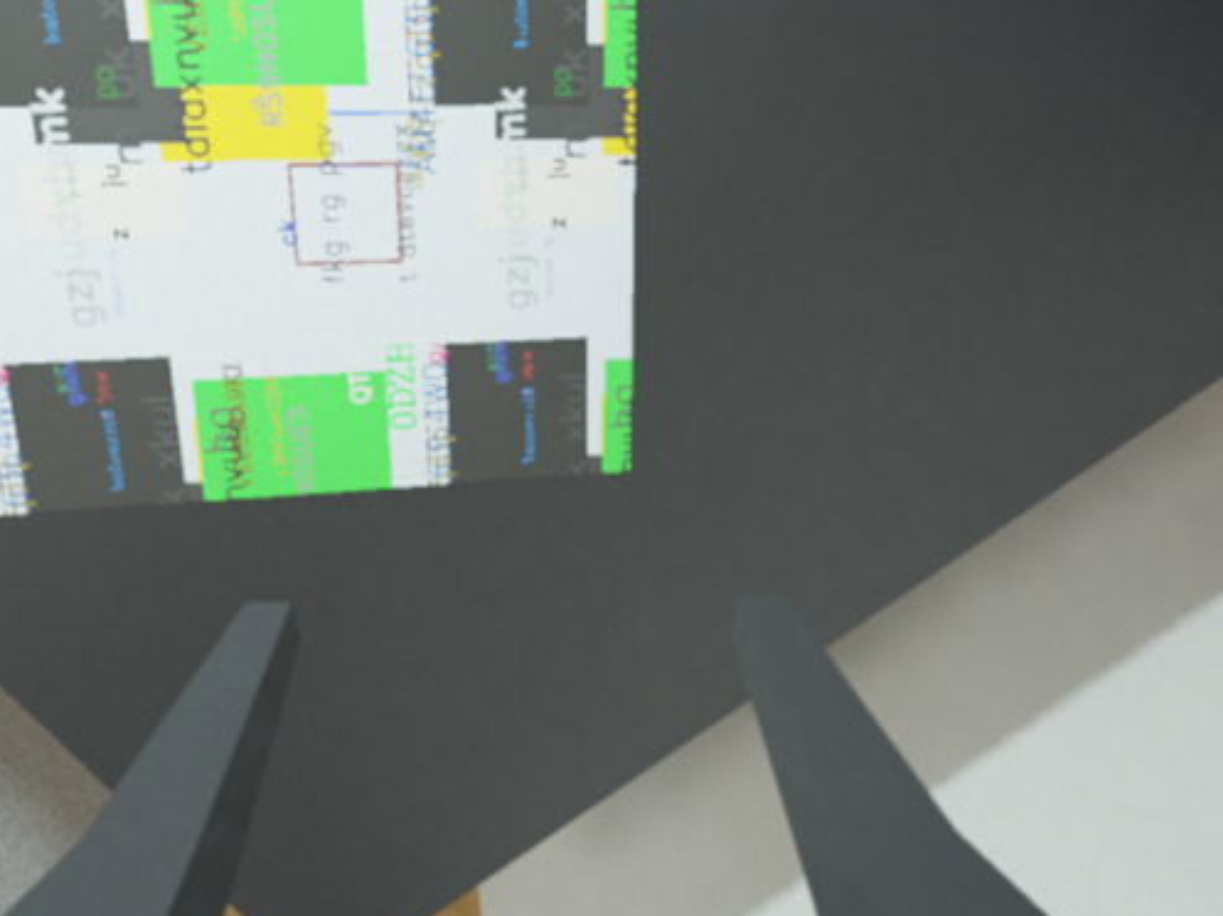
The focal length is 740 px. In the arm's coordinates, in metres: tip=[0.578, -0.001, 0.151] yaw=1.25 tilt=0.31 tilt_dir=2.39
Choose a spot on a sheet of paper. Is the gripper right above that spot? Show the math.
Sheet of paper: at (247, 227)
Spot straight below the gripper: (444, 344)
Error right in the image ~ -0.078 m
Error up in the image ~ 0.051 m
Image right, in the arm's axes = (cos(yaw), sin(yaw)) = (cos(1.25), sin(1.25)) = (0.315, 0.949)
Image up, in the arm's axes = (-sin(yaw), cos(yaw)) = (-0.949, 0.315)
Move = error right * image right + error up * image up = -0.078 * (0.315, 0.949) + 0.051 * (-0.949, 0.315) = (-0.073, -0.058) m
Goal = tip + move = (0.578, -0.001) + (-0.073, -0.058) = (0.505, -0.059) m
Length of the move = sqrt((-0.073)**2 + (-0.058)**2) = 0.093 m
Lined up (within 0.02 m)? 0.093 >= 0.02, so no
